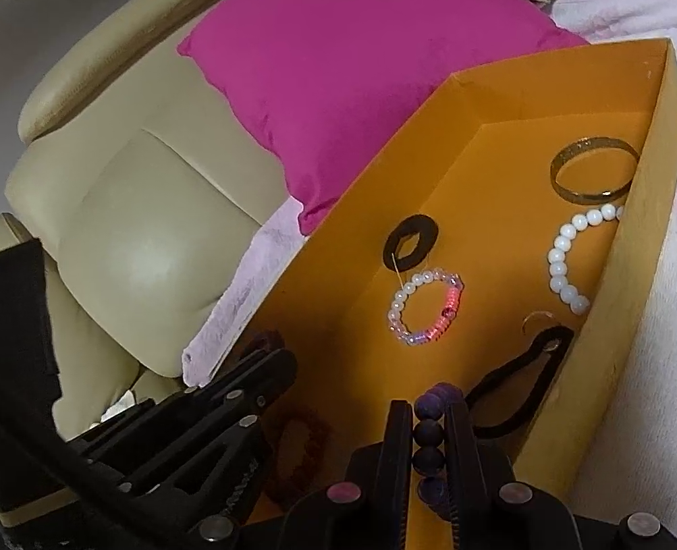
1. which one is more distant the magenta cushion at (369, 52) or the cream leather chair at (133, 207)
Farther: the cream leather chair
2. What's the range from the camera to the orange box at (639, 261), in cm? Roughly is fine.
I'd say 14 cm.
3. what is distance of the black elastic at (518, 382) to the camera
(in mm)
171 mm from the camera.
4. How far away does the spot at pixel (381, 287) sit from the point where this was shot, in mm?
About 289 mm from the camera.
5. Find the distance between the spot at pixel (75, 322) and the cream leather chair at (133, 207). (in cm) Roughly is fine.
Somewhere around 24 cm.
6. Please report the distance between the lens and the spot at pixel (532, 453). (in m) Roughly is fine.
0.10 m from the camera.
